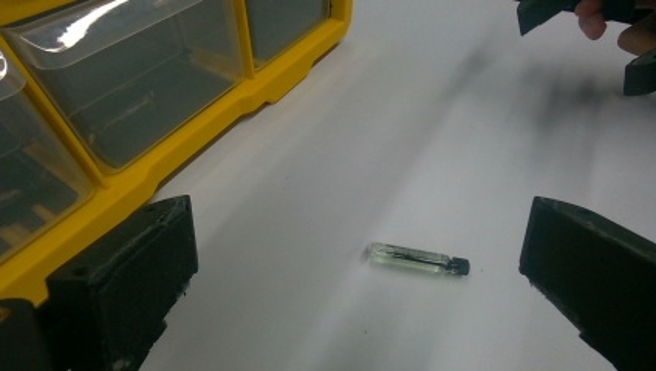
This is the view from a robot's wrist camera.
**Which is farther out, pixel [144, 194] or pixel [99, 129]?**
pixel [144, 194]

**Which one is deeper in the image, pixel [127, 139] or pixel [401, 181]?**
pixel [401, 181]

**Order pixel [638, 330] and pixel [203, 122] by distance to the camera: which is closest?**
pixel [638, 330]

